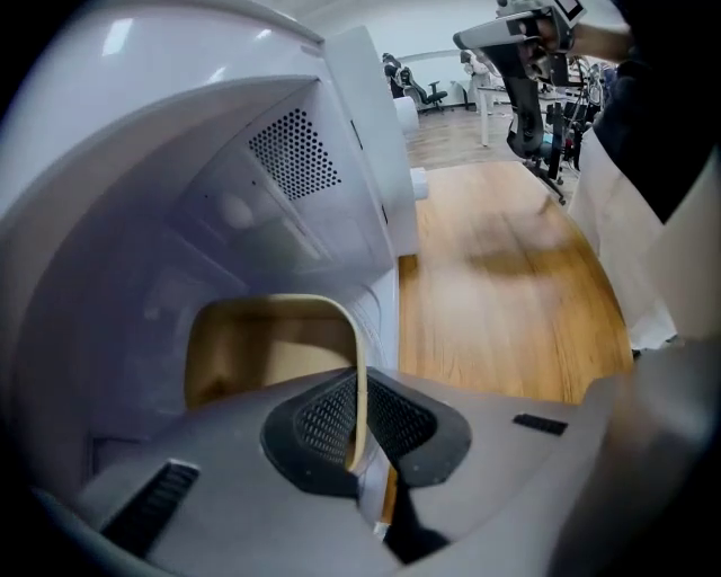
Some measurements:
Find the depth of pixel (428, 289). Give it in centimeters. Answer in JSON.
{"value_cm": 21.6}

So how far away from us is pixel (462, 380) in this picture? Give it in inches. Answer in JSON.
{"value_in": 6.0}

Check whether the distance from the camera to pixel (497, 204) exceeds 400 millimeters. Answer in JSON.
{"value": false}

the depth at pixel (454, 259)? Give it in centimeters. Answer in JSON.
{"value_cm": 22.1}

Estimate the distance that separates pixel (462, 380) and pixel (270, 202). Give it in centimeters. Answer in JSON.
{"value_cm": 26.2}

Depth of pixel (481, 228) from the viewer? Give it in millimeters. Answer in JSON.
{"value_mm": 227}

